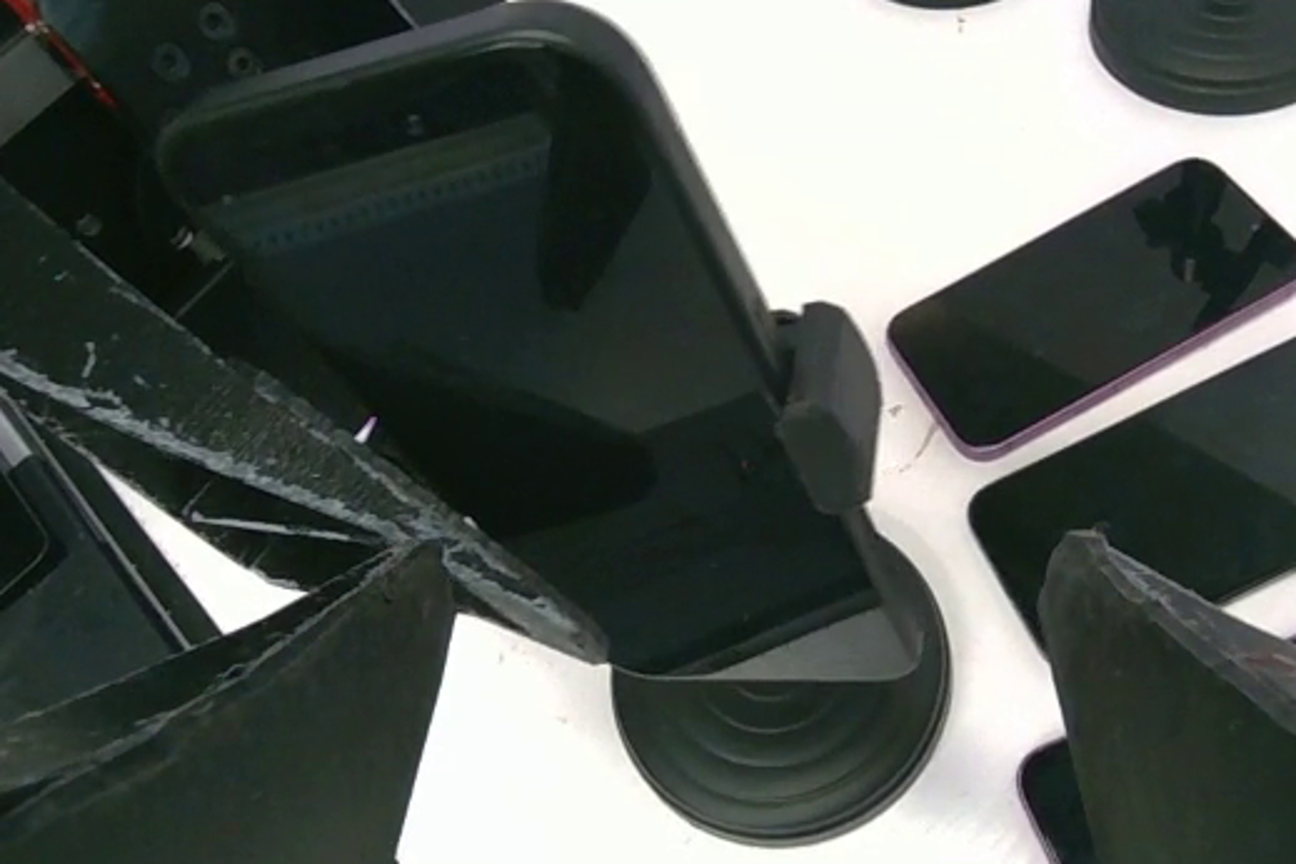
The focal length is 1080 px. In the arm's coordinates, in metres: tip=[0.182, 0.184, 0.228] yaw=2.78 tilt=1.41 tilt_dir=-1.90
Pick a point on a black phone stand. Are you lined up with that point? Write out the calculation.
Black phone stand: at (775, 735)
Going straight down, the gripper lands at: (909, 834)
Gap right in the picture ≈ -0.040 m
Gap up in the picture ≈ 0.030 m
Picture right, in the arm's axes = (cos(yaw), sin(yaw)) = (cos(2.78), sin(2.78)) = (-0.935, 0.354)
Picture up, in the arm's axes = (-sin(yaw), cos(yaw)) = (-0.354, -0.935)
Move = gap right · picture right + gap up · picture up = -0.040 · (-0.935, 0.354) + 0.030 · (-0.354, -0.935) = (0.027, -0.042) m
New position = tip + move = (0.182, 0.184) + (0.027, -0.042) = (0.209, 0.142) m
Distance to move = √(0.027² + (-0.042)²) = 0.050 m
Lined up (within 0.02 m)? 0.050 ≥ 0.02, so no
